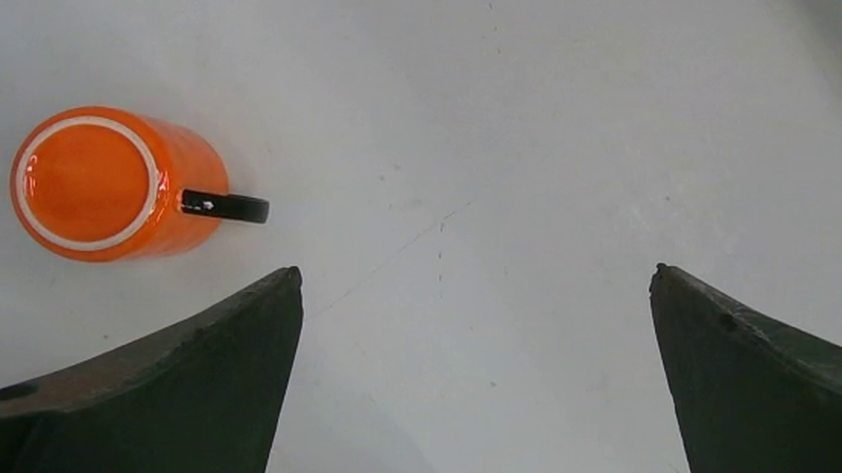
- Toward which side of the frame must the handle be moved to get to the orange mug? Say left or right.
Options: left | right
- left
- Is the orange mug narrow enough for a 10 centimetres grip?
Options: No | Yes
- Yes
